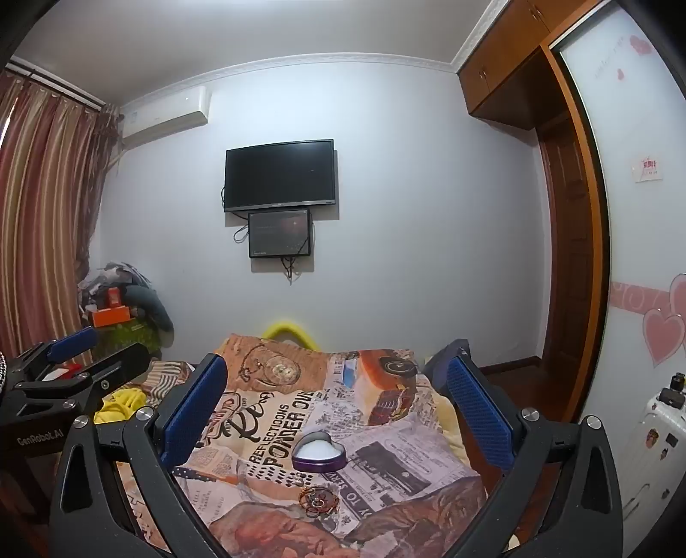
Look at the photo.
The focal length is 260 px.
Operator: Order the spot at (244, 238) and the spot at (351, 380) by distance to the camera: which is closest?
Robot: spot at (351, 380)
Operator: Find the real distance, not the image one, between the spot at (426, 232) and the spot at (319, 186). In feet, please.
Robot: 2.5
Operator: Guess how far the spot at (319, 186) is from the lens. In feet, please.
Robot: 5.1
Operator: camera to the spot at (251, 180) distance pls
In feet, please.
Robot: 5.1
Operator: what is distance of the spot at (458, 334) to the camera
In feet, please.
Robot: 5.7
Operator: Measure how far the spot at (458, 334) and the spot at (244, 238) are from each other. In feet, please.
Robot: 5.3
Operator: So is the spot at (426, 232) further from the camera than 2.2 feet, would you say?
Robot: Yes
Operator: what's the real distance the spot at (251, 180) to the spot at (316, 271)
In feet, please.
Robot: 2.4
